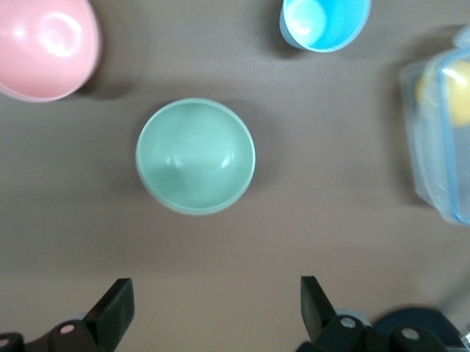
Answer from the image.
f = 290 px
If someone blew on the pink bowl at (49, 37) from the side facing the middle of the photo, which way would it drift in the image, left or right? left
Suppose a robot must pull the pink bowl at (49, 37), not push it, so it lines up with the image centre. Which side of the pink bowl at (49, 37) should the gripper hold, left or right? right
